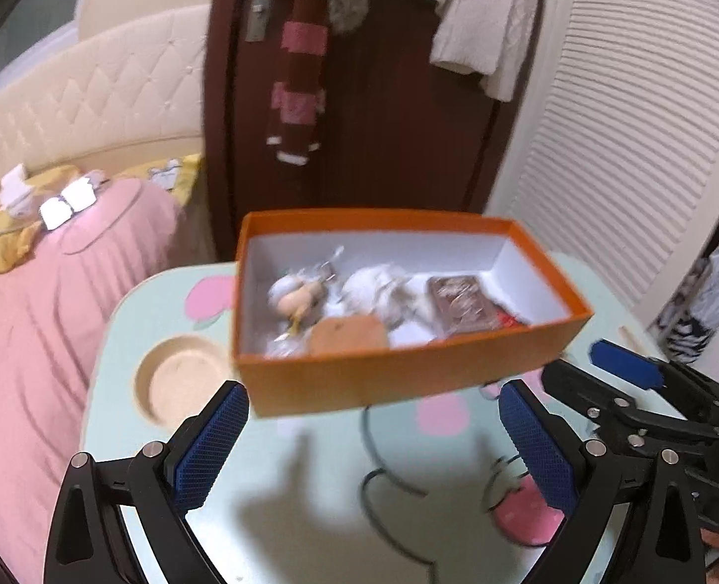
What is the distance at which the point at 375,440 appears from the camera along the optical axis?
173 mm

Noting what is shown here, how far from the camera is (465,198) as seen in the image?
85.9cm

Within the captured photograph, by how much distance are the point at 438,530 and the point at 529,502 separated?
65 millimetres

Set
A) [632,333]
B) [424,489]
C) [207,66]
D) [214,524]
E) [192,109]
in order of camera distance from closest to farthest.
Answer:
[214,524] < [424,489] < [632,333] < [207,66] < [192,109]

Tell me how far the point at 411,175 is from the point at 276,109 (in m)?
0.397

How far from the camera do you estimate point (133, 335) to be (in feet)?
0.661

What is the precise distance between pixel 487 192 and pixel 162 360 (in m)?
0.912

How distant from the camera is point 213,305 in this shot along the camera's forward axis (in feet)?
0.777

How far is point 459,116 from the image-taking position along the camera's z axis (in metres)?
0.679

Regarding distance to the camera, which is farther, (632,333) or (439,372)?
(632,333)

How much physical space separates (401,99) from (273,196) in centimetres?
41.0

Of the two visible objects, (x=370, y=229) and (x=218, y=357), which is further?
(x=370, y=229)

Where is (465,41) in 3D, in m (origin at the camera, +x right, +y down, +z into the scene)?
(0.228, -0.560, 0.482)

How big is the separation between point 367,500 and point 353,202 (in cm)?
76.8

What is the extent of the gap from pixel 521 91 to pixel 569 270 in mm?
601

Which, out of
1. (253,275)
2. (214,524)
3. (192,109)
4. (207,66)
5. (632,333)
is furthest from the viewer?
(192,109)

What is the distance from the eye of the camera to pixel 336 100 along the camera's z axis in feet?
2.018

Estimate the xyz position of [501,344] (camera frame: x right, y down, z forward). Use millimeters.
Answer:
(83, 31, 166)

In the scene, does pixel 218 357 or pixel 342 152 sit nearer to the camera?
pixel 218 357

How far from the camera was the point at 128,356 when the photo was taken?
18.6cm

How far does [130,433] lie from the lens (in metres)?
0.145

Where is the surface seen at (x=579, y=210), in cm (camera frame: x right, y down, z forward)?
(50.5, -19.1, 56.0)

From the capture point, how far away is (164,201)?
20.93 inches
